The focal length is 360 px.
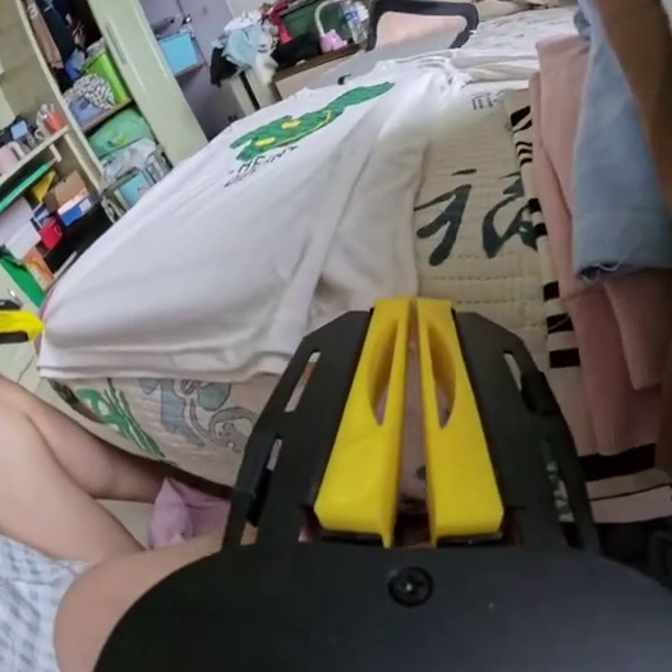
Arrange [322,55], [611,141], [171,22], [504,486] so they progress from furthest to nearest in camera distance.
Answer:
[171,22] > [322,55] > [611,141] > [504,486]

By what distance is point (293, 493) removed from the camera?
0.068m

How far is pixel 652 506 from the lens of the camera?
15.2cm

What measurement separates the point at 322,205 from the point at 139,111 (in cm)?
249.0

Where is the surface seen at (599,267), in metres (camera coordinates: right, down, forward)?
(0.091, -0.023, 0.100)

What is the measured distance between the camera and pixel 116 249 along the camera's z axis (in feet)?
1.266

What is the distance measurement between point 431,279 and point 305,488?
0.466 feet

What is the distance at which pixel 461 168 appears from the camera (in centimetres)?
23.7

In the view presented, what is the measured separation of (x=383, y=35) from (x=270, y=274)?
5.399ft

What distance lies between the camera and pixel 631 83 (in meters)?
0.078

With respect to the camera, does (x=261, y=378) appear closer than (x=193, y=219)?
Yes

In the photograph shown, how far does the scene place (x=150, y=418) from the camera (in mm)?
347

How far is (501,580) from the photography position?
0.043m

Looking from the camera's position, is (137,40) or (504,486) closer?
(504,486)

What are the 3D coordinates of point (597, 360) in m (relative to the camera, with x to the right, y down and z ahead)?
(0.107, 0.013, 0.123)

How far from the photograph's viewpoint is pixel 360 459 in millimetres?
71

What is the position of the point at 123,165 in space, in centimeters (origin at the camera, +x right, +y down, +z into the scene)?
(-92.8, -67.3, 129.2)

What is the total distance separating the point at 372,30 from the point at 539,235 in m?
1.704

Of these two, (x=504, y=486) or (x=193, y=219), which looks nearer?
(x=504, y=486)

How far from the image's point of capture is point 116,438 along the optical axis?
42.6 centimetres

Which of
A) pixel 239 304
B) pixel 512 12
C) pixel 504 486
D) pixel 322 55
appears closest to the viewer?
pixel 504 486

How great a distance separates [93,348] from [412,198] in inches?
13.28

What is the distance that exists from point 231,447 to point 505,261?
0.262 meters
